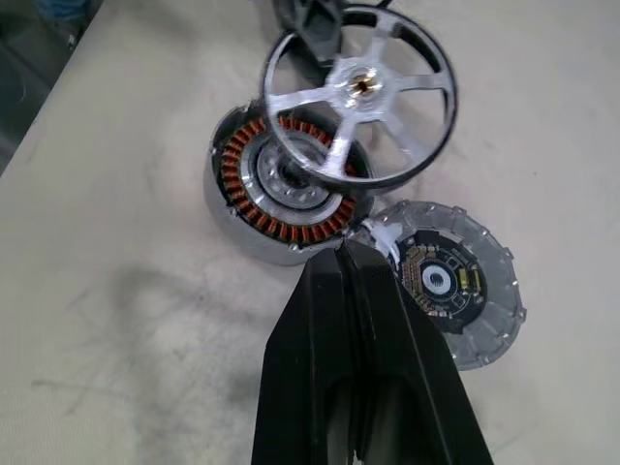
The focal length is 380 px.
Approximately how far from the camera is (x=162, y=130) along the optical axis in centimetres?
21.8

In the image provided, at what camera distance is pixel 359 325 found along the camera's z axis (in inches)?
2.63

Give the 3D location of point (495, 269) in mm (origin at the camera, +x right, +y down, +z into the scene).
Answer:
(92, 18, 184)

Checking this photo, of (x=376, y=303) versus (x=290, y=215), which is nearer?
(x=376, y=303)

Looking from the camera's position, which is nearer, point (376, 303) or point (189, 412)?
point (376, 303)

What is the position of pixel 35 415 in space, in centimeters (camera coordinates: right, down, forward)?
(-10.8, 7.4, 15.2)

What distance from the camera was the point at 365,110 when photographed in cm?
16.5

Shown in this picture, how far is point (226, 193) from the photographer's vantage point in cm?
19.9

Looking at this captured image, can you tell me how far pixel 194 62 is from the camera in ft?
0.808

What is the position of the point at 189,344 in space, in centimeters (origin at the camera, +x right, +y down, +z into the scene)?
(-5.4, 5.3, 18.0)

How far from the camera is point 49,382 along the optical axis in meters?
0.158

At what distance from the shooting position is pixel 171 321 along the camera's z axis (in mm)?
182

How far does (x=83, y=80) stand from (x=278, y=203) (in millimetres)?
136

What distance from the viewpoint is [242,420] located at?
175 millimetres

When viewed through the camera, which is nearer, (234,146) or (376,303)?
(376,303)

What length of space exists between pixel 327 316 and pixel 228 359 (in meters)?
0.131

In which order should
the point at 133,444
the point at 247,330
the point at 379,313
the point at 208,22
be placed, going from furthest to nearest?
the point at 208,22 → the point at 247,330 → the point at 133,444 → the point at 379,313

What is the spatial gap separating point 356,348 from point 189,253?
14.8 cm

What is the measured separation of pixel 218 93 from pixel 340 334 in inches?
8.41

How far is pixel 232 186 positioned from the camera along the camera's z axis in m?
0.196

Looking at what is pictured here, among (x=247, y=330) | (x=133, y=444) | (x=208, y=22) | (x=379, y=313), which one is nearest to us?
(x=379, y=313)

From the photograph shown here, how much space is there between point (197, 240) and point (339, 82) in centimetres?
10.5

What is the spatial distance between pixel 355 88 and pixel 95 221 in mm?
140
